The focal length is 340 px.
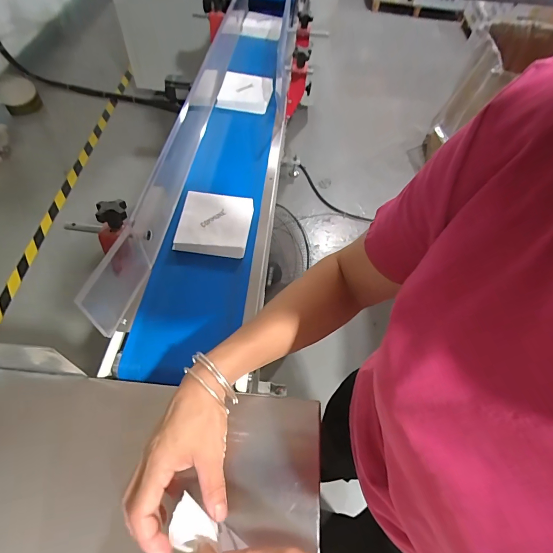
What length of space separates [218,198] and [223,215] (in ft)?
0.133

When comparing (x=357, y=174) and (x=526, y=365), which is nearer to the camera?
(x=526, y=365)

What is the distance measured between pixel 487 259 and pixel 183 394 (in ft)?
0.874

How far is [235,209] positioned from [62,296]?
1267mm

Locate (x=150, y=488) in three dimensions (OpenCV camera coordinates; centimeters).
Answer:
(-10.3, 17.4, 28.0)

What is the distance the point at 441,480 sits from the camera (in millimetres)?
209

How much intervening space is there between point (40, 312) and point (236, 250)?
50.50 inches

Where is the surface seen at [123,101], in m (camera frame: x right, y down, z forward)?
(-0.966, -1.108, 2.160)

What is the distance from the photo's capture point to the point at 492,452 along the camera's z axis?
186 mm

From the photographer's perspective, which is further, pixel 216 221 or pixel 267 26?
pixel 267 26

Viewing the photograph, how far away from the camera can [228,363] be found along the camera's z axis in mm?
331

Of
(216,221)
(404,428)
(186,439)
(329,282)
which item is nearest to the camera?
(404,428)

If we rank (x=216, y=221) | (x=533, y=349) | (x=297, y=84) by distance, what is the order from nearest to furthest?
(x=533, y=349) → (x=216, y=221) → (x=297, y=84)

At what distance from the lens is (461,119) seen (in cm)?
166.0

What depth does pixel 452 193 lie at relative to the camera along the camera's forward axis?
226 millimetres

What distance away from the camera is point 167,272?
551 millimetres

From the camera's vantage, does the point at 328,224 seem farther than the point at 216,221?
Yes

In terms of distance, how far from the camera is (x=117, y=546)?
386mm

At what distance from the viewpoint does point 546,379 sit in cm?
16.8

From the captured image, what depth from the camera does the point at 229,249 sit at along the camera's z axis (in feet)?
1.837

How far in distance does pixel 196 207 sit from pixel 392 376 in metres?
0.464

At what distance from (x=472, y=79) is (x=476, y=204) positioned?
5.980ft

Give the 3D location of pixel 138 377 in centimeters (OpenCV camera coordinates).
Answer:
(-18.8, 13.8, 46.7)
